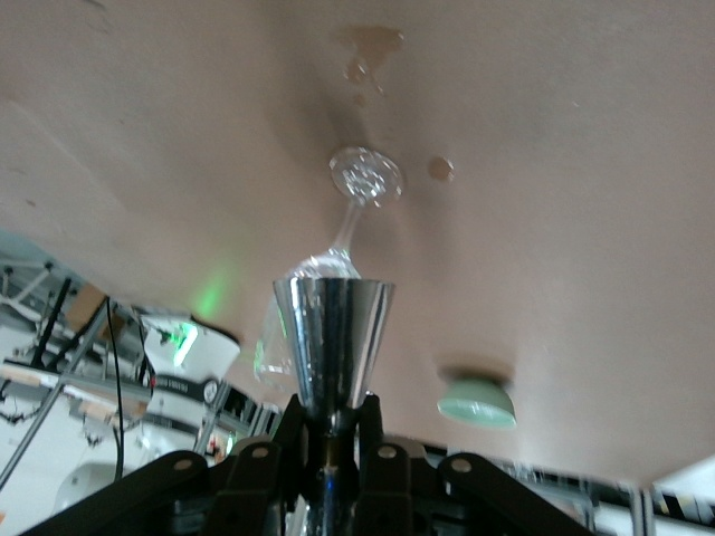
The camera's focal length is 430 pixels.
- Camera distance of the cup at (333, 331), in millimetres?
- About 130 mm
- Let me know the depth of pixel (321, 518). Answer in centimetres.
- About 12.6 cm
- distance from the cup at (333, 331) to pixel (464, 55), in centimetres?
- About 22.0 cm
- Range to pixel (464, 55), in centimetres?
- About 27.0 cm
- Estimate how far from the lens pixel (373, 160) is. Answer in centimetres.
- About 36.7 cm
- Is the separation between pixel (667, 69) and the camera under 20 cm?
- No
